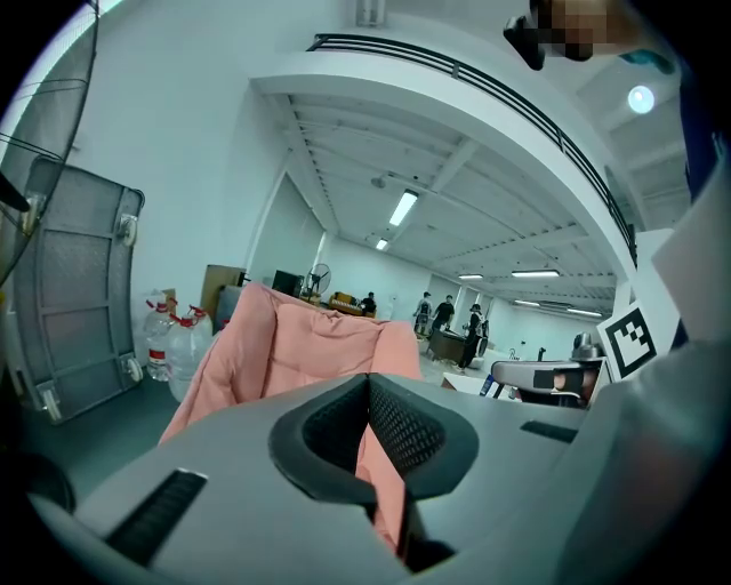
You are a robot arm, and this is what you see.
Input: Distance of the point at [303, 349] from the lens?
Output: It's 1.8 feet away.
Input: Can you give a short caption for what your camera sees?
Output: A gripper faces a padded pink item in a large white room with people in the background.
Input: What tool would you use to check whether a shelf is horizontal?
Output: A spirit level
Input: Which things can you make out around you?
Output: I can see a padded pink item, clear plastic jugs with red tops, a grey panel with wheels, a fan, ceiling lights, a black railing and some people.
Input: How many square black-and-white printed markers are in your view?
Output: There is one black-and-white square marker, on the right.
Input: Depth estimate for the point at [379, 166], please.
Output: The depth is 7.3 feet.
